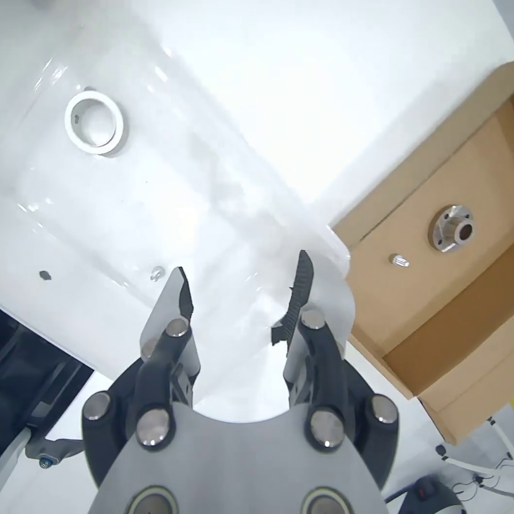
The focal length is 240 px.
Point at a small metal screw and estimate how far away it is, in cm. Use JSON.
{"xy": [156, 275], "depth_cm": 26.3}
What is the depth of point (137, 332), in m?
0.28
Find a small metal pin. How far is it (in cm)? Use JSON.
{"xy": [398, 261], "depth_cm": 28.1}
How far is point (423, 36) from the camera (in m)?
0.21
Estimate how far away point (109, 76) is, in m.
0.20
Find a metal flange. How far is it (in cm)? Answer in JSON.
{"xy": [451, 228], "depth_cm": 25.9}
